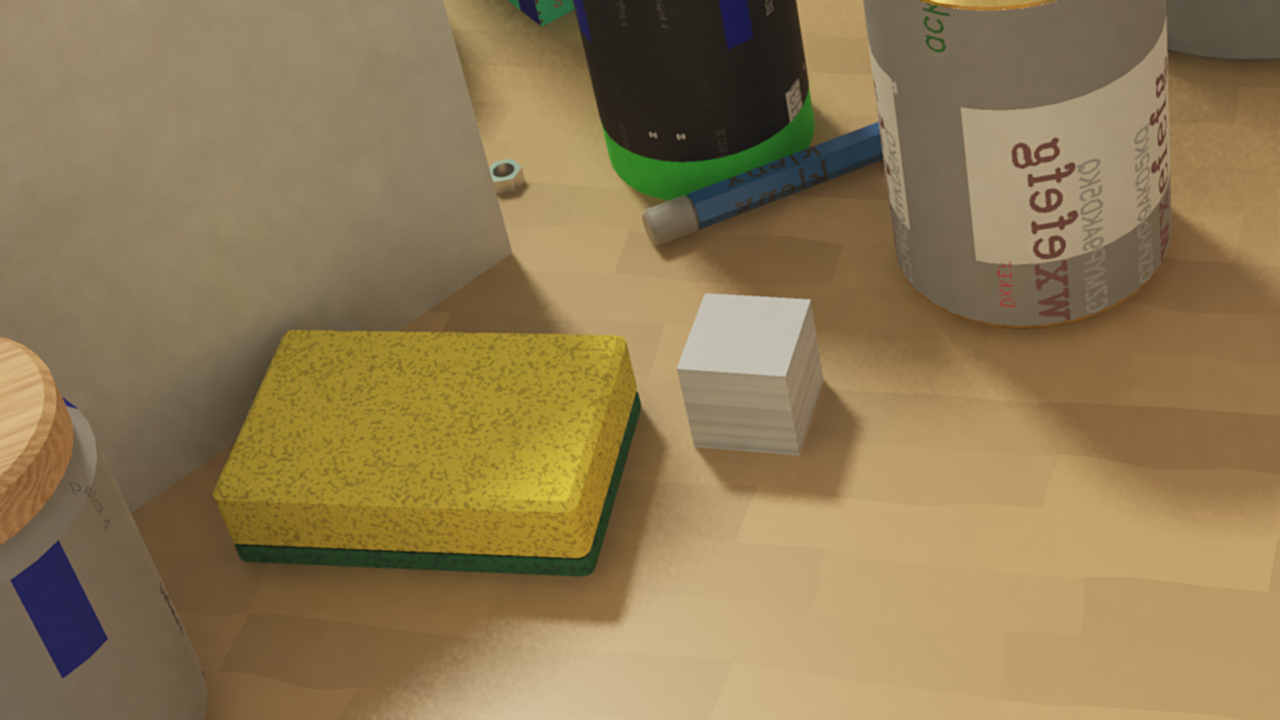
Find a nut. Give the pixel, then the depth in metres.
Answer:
(506,176), 0.708 metres

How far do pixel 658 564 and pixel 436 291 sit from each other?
0.126 metres

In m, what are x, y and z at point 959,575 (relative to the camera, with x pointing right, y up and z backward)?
(0.076, -0.051, -0.565)

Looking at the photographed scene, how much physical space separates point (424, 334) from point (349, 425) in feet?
0.117

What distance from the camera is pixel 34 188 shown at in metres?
0.564

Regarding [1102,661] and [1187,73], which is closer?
[1102,661]

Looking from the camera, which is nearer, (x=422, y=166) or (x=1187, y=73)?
(x=422, y=166)

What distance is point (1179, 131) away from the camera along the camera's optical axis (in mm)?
670

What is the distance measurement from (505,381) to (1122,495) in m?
0.156

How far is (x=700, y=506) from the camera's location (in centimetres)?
59.6

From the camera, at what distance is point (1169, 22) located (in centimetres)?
68.5

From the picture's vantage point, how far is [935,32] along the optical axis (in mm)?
560

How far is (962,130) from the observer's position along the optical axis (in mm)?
577

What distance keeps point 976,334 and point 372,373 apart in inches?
6.25

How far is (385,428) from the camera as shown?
598 mm

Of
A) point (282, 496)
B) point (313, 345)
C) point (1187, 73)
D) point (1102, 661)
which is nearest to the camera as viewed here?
point (1102, 661)

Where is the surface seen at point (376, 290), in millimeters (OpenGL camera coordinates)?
(-73, 19, -653)

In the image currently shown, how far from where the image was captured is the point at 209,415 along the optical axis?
2.076ft
